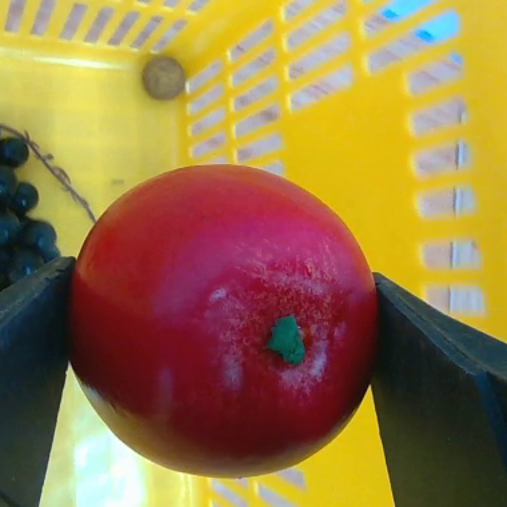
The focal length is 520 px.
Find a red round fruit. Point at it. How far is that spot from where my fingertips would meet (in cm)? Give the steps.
Where the fingertips would meet: at (220, 277), depth ≈ 14.9 cm
Red round fruit: at (202, 262), depth ≈ 10.4 cm
Ahead = object depth - fingertip depth = 10.4 - 14.9 = -4.5 cm
Right of the fingertips ≈ -0.3 cm
Down from the fingertips ≈ -0.9 cm
Straight-line distance = sqrt(ahead^2 + right^2 + down^2) = sqrt((-4.5)^2 + (-0.3)^2 + (-0.9)^2) = 4.6 cm
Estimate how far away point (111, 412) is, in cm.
11.3
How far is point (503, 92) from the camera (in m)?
0.165
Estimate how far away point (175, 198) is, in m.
0.115
